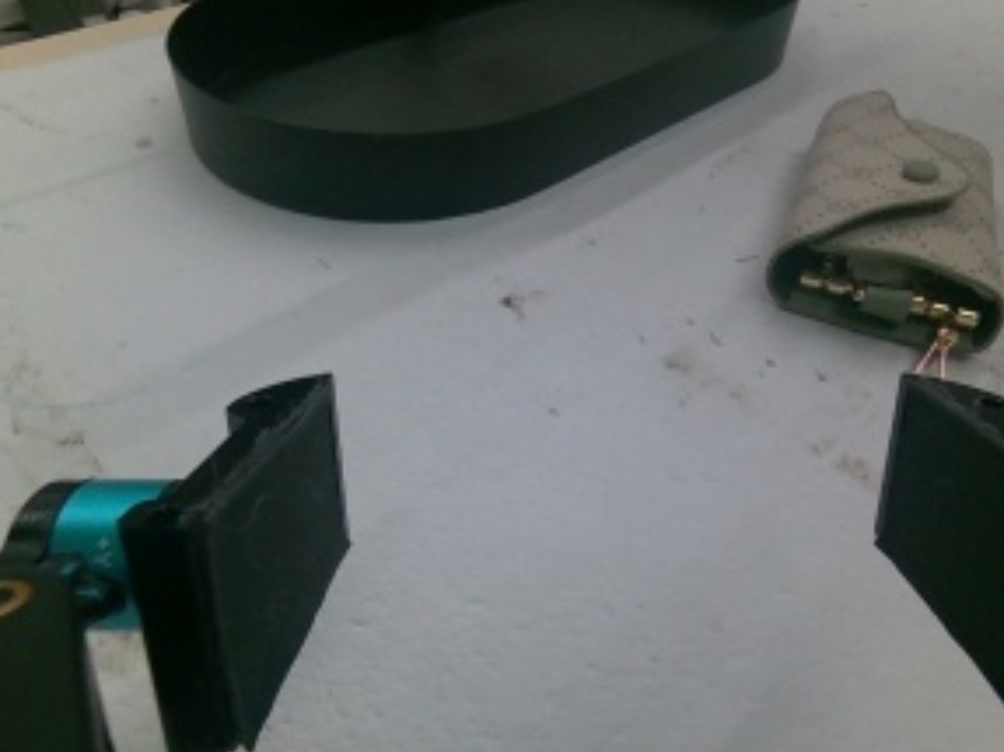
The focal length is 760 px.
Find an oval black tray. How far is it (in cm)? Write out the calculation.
Position in the image: (383, 106)
Endpoints: (183, 106), (704, 106)
Size in pixels = 704 - 183 = 521 px
Actual size ≈ 19.5 cm
Distance from the camera = focal length × actual size / size in pixels = 760 × 19.5 / 521 = 28.4 cm
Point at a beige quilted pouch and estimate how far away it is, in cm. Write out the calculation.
Position in the image: (883, 267)
Endpoints: (803, 190), (999, 255)
Size in pixels = √((999 - 803)² + (255 - 190)²) = 206 px
Actual size ≈ 5.8 cm
Distance from the camera = focal length × actual size / size in pixels = 760 × 5.8 / 206 = 21.4 cm
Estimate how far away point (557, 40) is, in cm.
35.8
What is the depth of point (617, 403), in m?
0.194
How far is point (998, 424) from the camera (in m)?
0.085
